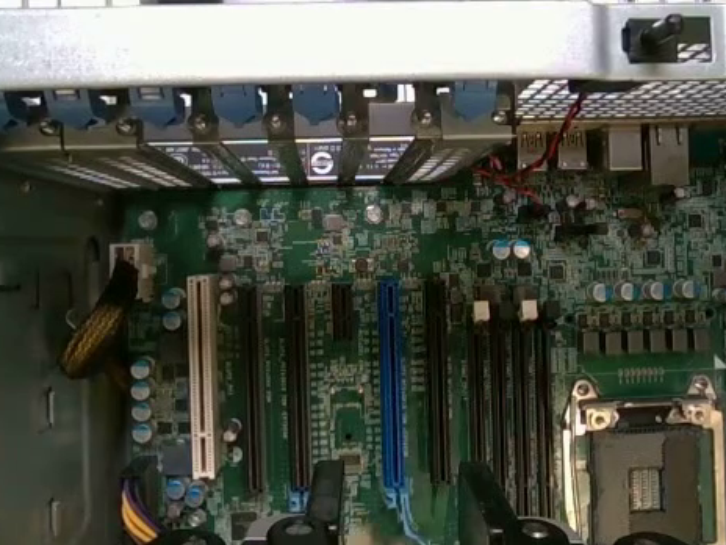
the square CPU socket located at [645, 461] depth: 28.4 centimetres
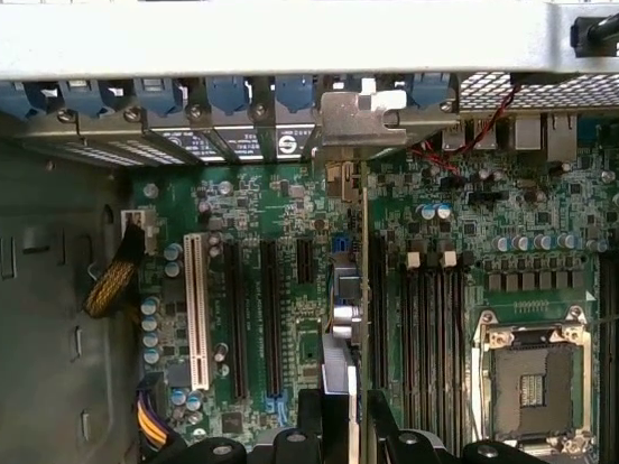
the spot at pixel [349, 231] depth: 25.6 centimetres
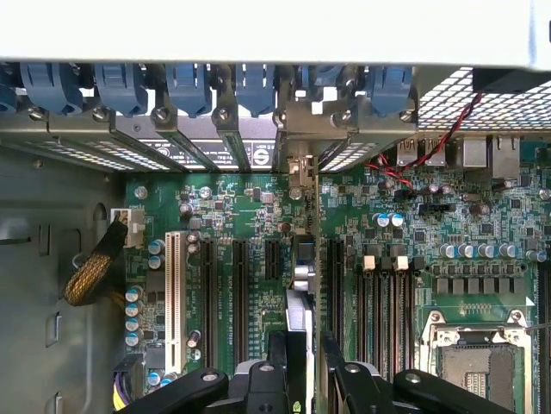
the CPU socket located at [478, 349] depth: 22.2 centimetres
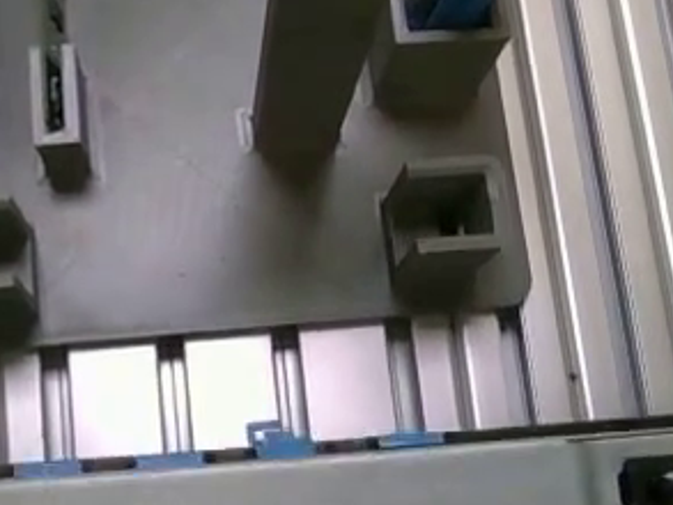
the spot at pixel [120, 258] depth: 30.4 centimetres
